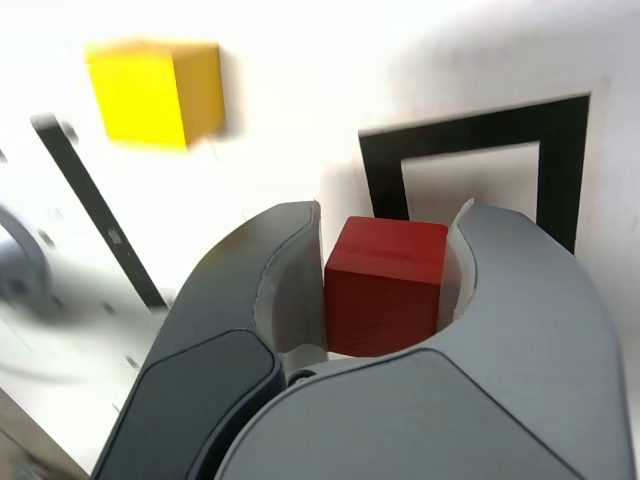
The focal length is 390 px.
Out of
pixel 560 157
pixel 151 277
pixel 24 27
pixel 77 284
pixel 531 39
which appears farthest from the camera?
pixel 77 284

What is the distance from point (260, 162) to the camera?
0.21 m

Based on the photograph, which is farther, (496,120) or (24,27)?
(24,27)

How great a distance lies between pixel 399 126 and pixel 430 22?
4.4 centimetres

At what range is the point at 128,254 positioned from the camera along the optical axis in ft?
0.90

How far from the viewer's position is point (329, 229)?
0.22 meters

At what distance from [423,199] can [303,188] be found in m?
0.06

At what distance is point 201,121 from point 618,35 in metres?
0.17

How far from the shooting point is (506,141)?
17.6 cm

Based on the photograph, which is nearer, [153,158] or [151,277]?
[153,158]

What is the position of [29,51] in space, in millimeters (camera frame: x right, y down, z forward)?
(-153, -100, 205)

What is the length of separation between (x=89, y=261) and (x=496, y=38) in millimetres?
292

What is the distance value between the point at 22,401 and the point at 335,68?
528 millimetres

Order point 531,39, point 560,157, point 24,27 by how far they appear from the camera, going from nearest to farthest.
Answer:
point 531,39 → point 560,157 → point 24,27

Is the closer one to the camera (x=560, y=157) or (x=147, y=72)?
(x=147, y=72)

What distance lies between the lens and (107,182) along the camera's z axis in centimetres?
24.2

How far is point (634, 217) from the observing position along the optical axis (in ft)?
0.59

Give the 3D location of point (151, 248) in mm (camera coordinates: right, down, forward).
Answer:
(-113, 5, 265)

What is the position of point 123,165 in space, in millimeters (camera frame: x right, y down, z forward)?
(-116, -45, 233)

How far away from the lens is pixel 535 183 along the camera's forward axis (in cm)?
18.3

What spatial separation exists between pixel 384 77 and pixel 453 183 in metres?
0.06

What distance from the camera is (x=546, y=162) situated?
0.579 feet

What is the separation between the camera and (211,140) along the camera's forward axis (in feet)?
0.69
